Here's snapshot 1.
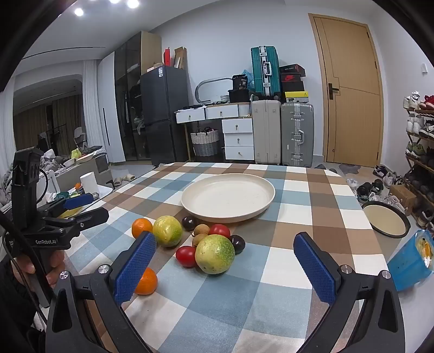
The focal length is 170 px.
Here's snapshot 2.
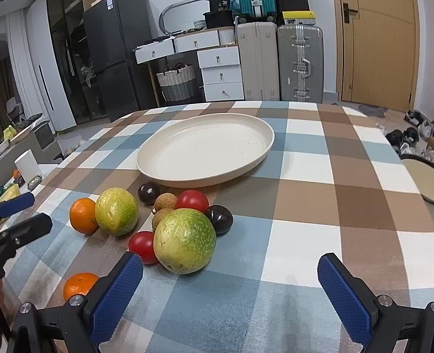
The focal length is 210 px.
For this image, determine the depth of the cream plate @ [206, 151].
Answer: 31.5 centimetres
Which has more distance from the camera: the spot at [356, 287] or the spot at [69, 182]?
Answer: the spot at [69, 182]
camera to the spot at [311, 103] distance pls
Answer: 45.1 centimetres
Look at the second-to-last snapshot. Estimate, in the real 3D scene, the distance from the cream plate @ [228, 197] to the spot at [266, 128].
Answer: 146.8 centimetres
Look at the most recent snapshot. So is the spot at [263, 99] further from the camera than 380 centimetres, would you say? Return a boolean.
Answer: false
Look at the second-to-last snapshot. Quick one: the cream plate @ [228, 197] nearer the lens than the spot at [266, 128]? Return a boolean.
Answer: true
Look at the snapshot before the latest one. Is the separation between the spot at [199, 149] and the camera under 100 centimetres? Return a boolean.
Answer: false
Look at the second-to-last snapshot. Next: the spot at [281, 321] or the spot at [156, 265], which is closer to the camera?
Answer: the spot at [281, 321]
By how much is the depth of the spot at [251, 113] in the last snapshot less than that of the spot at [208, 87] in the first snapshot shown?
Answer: 160.0 centimetres
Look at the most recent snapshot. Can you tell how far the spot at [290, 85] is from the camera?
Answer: 148.2 centimetres
